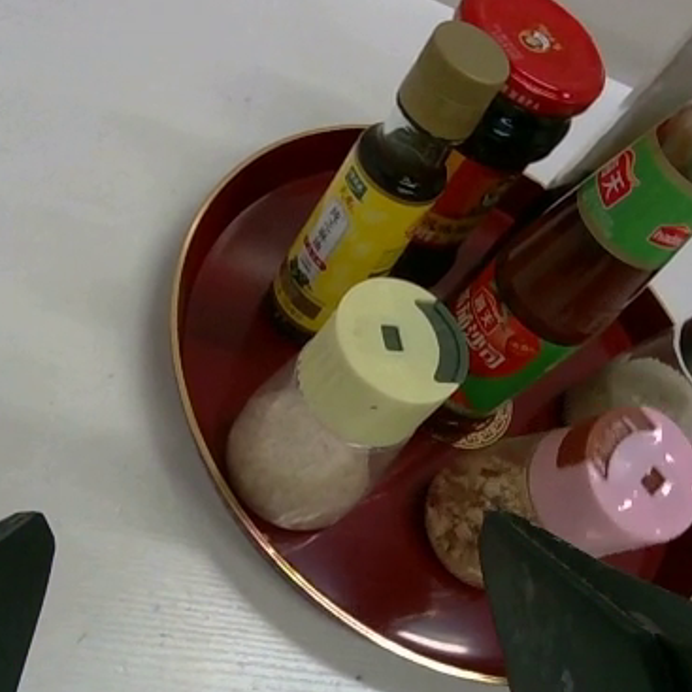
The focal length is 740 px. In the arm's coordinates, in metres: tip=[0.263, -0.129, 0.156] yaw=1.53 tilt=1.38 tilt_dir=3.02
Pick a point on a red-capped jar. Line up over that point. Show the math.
Red-capped jar: at (557, 74)
Spot straight below the gripper: (127, 664)
Error right in the picture ~ 0.116 m
Error up in the picture ~ 0.199 m
Picture right, in the arm's axes = (cos(yaw), sin(yaw)) = (cos(1.53), sin(1.53)) = (0.041, 0.999)
Picture up, in the arm's axes = (-sin(yaw), cos(yaw)) = (-0.999, 0.041)
Move = error right * picture right + error up * picture up = 0.116 * (0.041, 0.999) + 0.199 * (-0.999, 0.041) = (-0.194, 0.124) m
Target = tip + move = (0.263, -0.129) + (-0.194, 0.124) = (0.069, -0.005) m
Length of the move = sqrt((-0.194)**2 + 0.124**2) = 0.230 m
Lined up before the move (within 0.02 m)? 0.230 >= 0.02, so no
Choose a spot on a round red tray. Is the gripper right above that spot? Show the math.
Round red tray: at (372, 570)
Spot straight below the gripper: (127, 664)
Error right in the picture ~ 0.099 m
Error up in the picture ~ 0.045 m
Picture right, in the arm's axes = (cos(yaw), sin(yaw)) = (cos(1.53), sin(1.53)) = (0.041, 0.999)
Picture up, in the arm's axes = (-sin(yaw), cos(yaw)) = (-0.999, 0.041)
Move = error right * picture right + error up * picture up = 0.099 * (0.041, 0.999) + 0.045 * (-0.999, 0.041) = (-0.041, 0.101) m
Target = tip + move = (0.263, -0.129) + (-0.041, 0.101) = (0.222, -0.028) m
Length of the move = sqrt((-0.041)**2 + 0.101**2) = 0.109 m
Lined up (within 0.02 m)? 0.109 >= 0.02, so no
